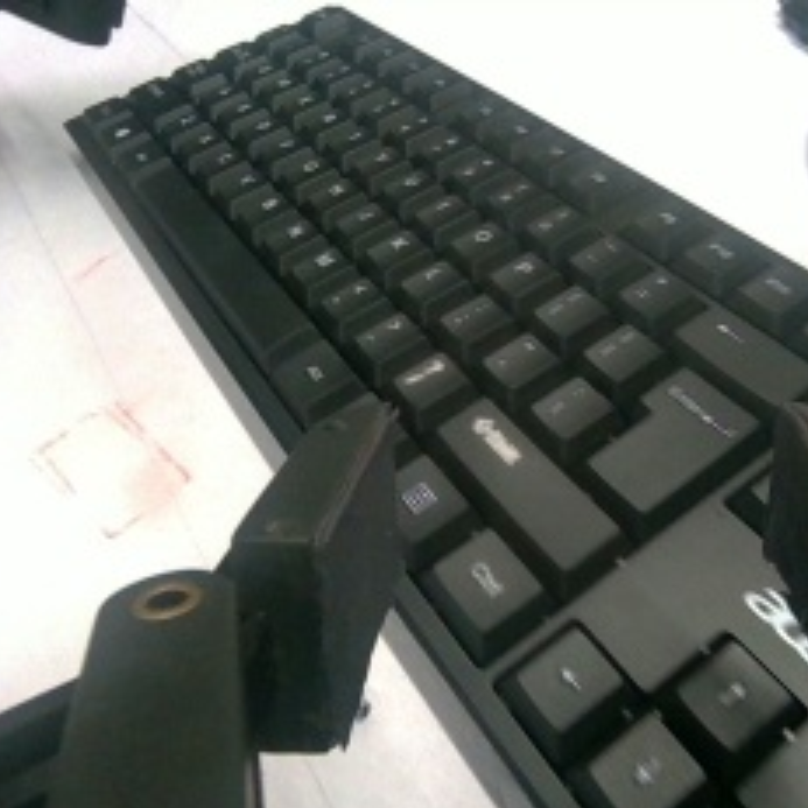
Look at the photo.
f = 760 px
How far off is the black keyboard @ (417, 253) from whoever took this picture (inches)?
Approx. 8.1 in

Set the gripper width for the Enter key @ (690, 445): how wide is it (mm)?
Approx. 20 mm

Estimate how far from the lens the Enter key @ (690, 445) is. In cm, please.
Approx. 15.5 cm

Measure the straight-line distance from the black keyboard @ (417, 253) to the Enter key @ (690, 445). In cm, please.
Approx. 9.5 cm

